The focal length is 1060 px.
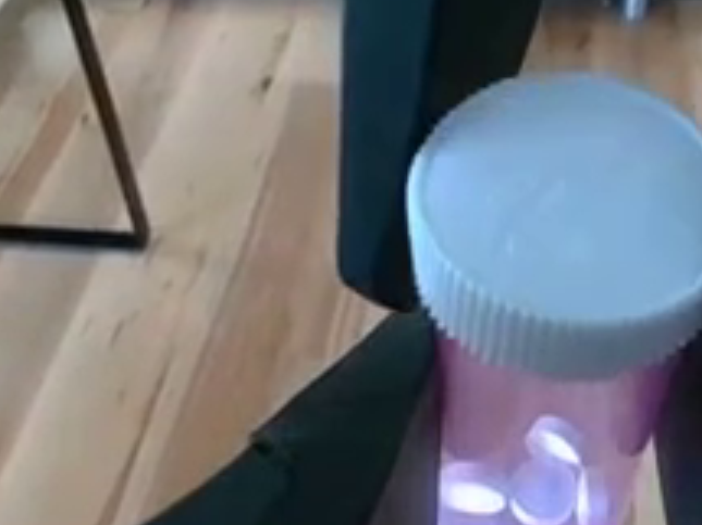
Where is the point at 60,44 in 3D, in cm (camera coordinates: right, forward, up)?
(-15.5, 58.4, 11.9)

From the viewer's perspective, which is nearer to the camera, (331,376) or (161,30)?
(331,376)

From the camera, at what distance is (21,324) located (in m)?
0.447

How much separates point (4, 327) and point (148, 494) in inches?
4.20

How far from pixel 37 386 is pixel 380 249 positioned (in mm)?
348

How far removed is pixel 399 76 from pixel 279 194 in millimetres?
390

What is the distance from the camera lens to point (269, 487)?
0.070m

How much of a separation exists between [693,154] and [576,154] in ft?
0.033

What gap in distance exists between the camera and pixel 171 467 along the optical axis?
392 mm

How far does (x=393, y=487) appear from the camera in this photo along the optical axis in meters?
0.072

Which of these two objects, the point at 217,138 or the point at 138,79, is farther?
the point at 138,79

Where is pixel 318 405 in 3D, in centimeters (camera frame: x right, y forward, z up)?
(-0.2, 8.3, -1.1)

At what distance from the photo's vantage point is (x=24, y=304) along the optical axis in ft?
1.488

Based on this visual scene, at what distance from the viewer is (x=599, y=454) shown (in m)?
0.098

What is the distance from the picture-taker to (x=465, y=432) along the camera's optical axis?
0.334 feet

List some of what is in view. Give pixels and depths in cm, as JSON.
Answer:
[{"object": "translucent pink bottle", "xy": [543, 383], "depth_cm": 8.5}]

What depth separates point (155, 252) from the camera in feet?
1.531

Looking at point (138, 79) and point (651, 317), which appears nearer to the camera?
point (651, 317)
